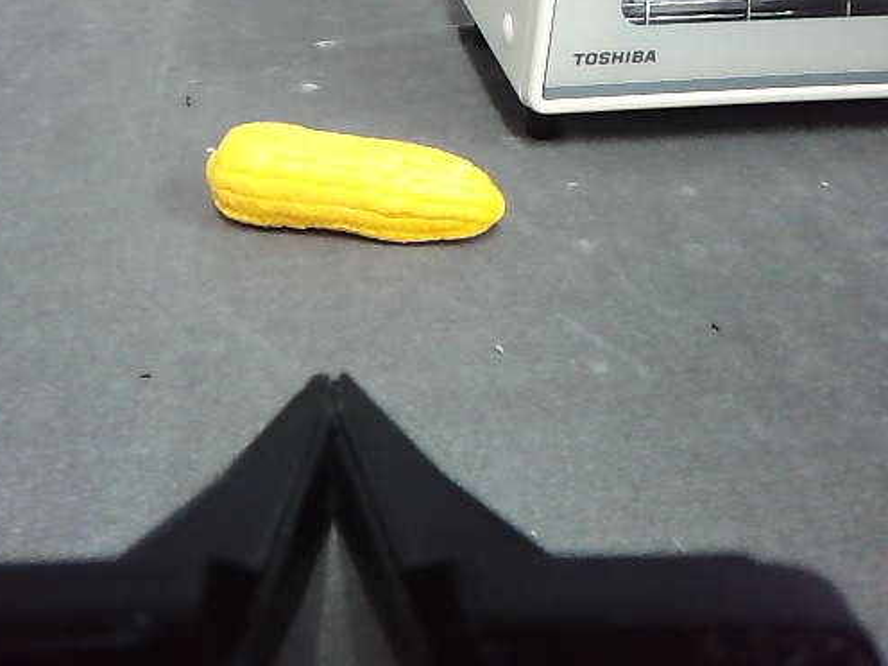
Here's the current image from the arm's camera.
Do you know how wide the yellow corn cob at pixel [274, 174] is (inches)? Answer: approx. 1.7 inches
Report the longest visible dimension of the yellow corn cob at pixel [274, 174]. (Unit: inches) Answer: approx. 5.3 inches
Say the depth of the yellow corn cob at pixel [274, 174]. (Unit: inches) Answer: approx. 14.0 inches
